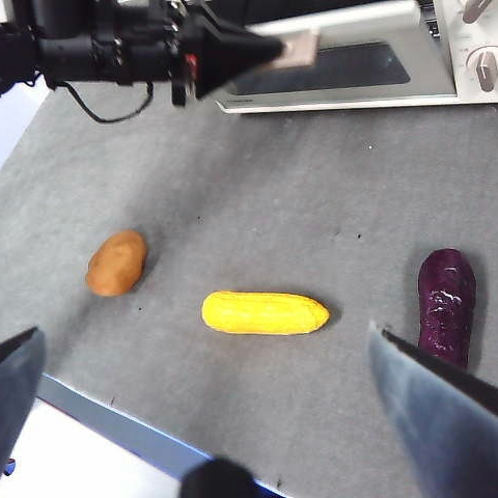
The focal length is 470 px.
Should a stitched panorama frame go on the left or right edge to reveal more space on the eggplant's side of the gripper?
right

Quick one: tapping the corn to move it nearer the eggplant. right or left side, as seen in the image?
left

